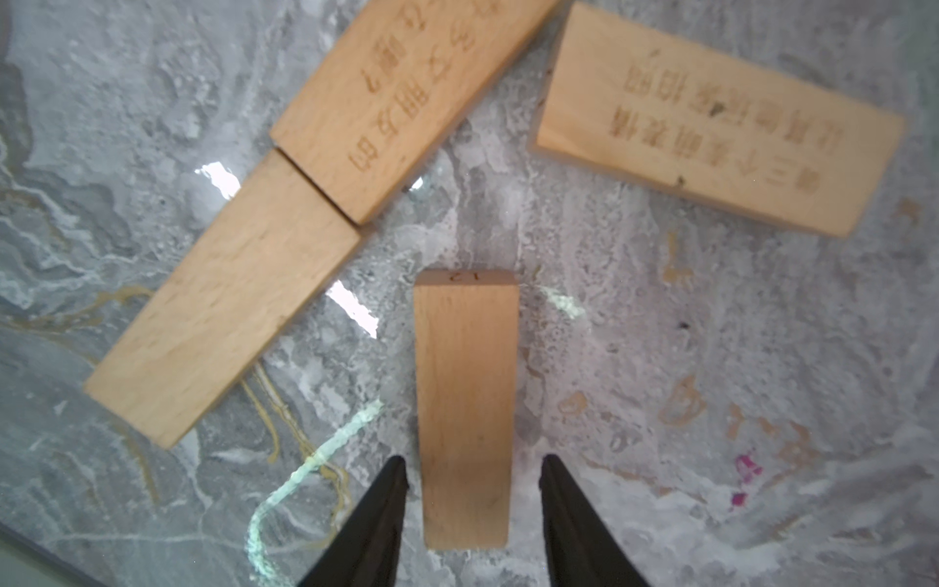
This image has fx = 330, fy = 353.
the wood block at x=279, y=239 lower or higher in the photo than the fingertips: Higher
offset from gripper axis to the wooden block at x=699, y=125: Right by 47 millimetres; up by 85 millimetres
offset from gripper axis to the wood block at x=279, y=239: Left by 42 millimetres; up by 65 millimetres
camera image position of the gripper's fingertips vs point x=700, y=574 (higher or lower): Higher
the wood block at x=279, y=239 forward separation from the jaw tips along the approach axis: 5 millimetres
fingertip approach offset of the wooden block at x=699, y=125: 12 millimetres
